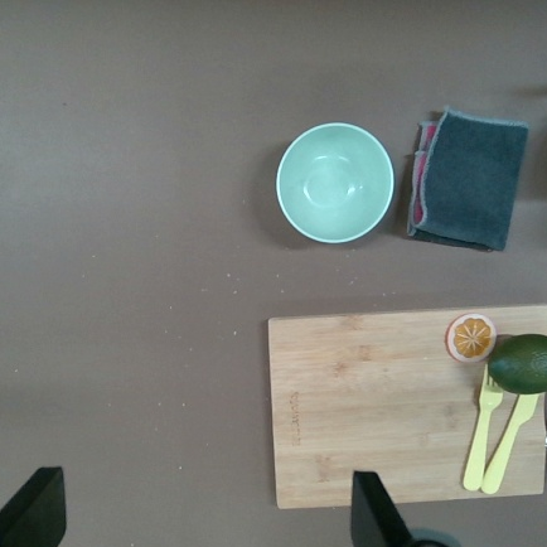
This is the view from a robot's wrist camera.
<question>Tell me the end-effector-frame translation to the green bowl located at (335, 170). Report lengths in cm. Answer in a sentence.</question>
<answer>To land the fingertips on the green bowl, translate the gripper 11 centimeters to the right, 16 centimeters up and 39 centimeters forward.</answer>
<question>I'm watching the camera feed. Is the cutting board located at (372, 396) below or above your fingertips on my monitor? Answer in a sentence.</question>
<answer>In the shot, the cutting board located at (372, 396) is above the fingertips.</answer>
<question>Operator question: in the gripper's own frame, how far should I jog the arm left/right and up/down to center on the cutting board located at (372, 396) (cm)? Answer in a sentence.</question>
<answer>To center the cutting board located at (372, 396) on the tool axis, the gripper moves 16 centimeters to the right and 10 centimeters down.</answer>
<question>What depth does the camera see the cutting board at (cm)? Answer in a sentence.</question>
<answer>Looking through the camera, the cutting board is about 57 centimeters away.</answer>
